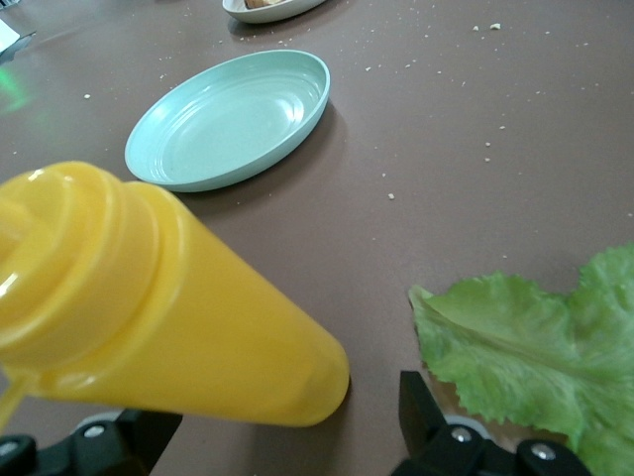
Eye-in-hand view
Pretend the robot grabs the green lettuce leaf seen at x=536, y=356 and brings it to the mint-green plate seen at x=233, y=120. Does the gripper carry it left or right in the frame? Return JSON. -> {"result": "left"}
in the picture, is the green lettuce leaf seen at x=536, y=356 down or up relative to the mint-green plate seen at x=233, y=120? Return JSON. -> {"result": "down"}
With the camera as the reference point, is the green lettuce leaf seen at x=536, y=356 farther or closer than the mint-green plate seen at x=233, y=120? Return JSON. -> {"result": "closer"}
